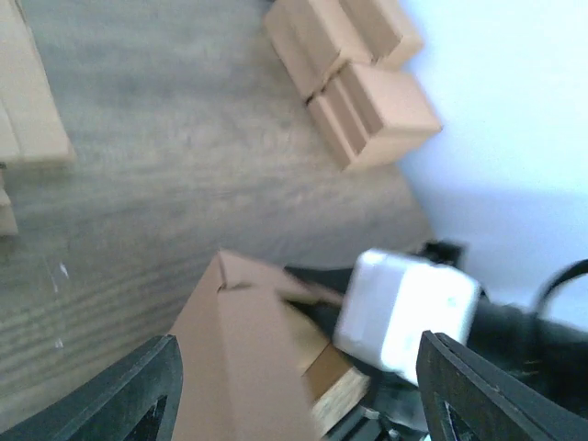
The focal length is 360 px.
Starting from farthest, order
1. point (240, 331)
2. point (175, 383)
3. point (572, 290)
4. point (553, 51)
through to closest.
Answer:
point (572, 290)
point (553, 51)
point (240, 331)
point (175, 383)

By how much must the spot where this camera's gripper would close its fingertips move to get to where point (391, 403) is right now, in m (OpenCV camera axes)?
(0.033, 0.030, 0.033)

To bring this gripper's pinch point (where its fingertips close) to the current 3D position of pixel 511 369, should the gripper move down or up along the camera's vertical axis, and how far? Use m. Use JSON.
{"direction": "down", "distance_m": 0.035}

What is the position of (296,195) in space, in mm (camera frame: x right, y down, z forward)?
(-2, -42, 530)

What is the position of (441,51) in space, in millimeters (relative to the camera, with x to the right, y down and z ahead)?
(275, -329, 683)

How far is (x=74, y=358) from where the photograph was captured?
0.968 ft

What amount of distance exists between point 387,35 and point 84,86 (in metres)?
0.483

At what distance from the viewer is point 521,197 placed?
2.120 ft

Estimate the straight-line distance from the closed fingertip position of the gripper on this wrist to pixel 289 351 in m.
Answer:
0.079

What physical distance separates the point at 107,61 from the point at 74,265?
0.264m

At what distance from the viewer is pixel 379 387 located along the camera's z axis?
0.417ft

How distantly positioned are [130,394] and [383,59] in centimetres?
68.0

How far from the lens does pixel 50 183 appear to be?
1.118 feet

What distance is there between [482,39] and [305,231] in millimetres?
481

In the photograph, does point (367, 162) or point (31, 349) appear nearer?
point (31, 349)

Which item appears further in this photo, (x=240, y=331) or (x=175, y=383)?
(x=240, y=331)

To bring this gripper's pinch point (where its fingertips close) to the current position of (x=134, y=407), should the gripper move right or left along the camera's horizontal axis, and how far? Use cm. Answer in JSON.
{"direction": "left", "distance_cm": 3.3}

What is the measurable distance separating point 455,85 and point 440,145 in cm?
11.4

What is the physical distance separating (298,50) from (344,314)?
59.3 cm

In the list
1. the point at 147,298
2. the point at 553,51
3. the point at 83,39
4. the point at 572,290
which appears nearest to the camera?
the point at 147,298

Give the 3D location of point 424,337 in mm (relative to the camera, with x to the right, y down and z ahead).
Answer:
(32, 29, 92)

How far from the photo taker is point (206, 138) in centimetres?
47.6

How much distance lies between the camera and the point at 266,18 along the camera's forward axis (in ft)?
2.161

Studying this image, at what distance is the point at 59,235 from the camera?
12.85 inches

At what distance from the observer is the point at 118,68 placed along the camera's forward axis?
441 mm

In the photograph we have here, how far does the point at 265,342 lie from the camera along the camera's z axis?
0.551 feet

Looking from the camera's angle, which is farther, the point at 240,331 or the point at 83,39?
the point at 83,39
